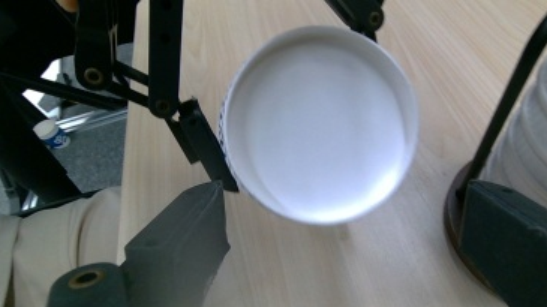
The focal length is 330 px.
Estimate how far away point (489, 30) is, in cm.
31.0
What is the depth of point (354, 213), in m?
0.10
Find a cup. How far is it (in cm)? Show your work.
Location: (318, 131)
Edge pixels: (233, 81), (407, 168)
Apparent span = √((407 − 233)² + (168 − 81)²) = 195 px
Physical span ≈ 5.7 cm
Distance = focal length × physical span / apparent span = 330 × 5.7 / 195 = 9.6 cm
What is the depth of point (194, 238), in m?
0.07
